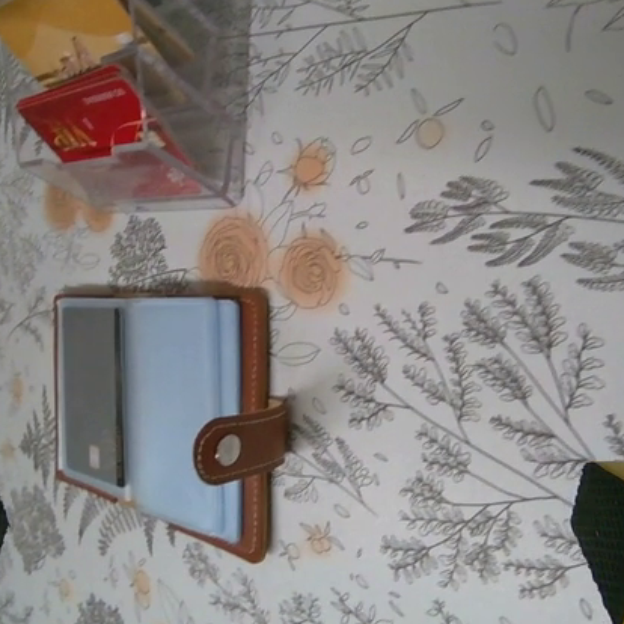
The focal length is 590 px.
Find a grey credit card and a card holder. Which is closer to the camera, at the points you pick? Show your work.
Grey credit card: pixel (92, 442), depth: about 29.4 cm
Card holder: pixel (223, 458), depth: about 18.6 cm
Comparison: 18.6 < 29.4
Answer: card holder
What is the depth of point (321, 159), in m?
0.214
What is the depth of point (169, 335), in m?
0.252
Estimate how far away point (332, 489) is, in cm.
20.9
